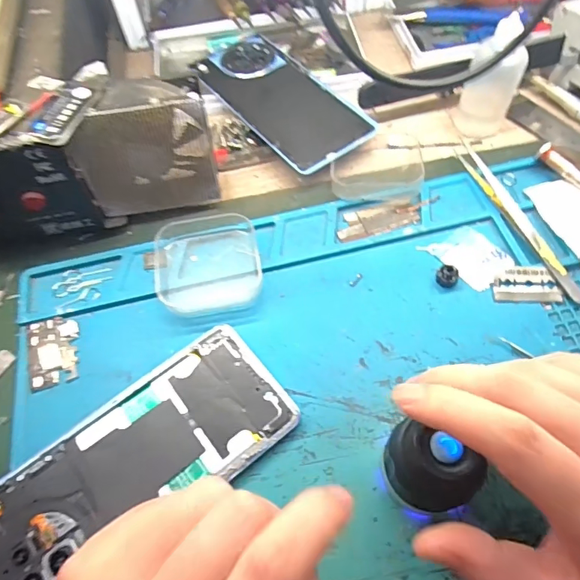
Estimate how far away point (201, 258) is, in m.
0.282
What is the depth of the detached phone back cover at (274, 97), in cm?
36.3
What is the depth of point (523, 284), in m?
0.280
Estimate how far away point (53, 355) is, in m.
0.273
